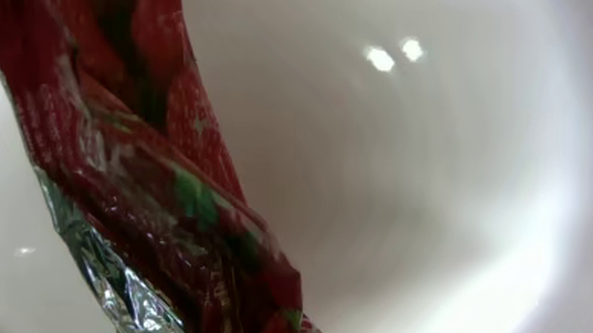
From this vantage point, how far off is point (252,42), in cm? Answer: The depth is 11.2 centimeters.
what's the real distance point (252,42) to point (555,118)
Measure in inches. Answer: That's roughly 2.9 inches.
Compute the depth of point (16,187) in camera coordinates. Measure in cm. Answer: It's 11.5 centimeters away.
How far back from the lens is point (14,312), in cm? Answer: 12.2 centimeters from the camera.
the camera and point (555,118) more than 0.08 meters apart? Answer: yes
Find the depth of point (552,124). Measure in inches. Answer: Its depth is about 4.8 inches.
